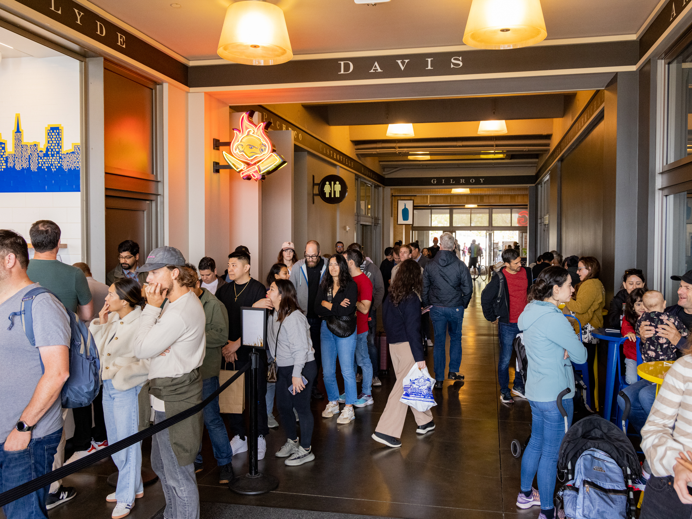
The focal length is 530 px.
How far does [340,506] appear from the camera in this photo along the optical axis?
3448 mm

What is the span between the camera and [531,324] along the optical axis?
329cm

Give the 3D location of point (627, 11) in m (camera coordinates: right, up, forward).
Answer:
(2.81, 2.47, 5.29)

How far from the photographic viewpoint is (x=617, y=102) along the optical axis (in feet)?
19.6

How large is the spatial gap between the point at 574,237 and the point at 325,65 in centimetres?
609

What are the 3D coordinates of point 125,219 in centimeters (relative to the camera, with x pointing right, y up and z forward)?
(-250, 46, 607)

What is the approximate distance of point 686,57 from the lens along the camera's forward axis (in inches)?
198

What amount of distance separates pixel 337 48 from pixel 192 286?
412 centimetres

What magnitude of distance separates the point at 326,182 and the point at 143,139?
5.42 metres

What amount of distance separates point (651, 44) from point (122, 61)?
5.53m

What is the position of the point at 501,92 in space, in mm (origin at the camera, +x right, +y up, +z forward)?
(1926, 2065, 6595)

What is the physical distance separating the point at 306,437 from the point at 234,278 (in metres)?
1.44

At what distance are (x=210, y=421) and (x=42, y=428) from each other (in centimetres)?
152

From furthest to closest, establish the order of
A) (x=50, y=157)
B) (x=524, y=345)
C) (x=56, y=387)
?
(x=50, y=157) > (x=524, y=345) > (x=56, y=387)

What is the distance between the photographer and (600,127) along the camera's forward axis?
7.57 m

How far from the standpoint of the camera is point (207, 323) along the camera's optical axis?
391 cm

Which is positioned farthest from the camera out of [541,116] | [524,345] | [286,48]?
[541,116]

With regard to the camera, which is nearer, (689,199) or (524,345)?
(524,345)

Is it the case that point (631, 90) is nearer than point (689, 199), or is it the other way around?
point (689, 199)

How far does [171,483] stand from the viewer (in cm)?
302

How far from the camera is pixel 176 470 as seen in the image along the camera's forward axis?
9.83 feet

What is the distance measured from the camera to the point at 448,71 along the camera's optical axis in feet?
21.0
